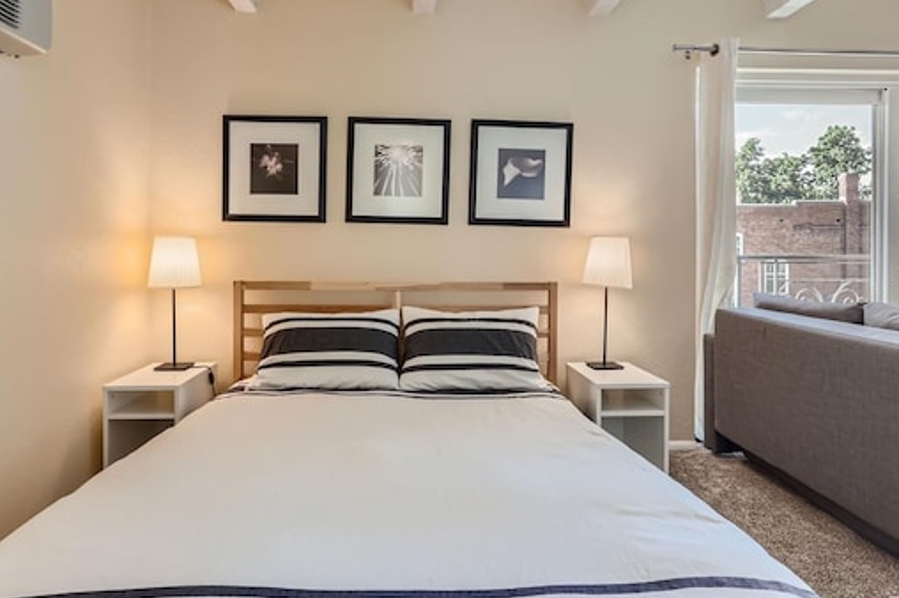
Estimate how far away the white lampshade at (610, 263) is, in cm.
262.9
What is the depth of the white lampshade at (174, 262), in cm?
250.8
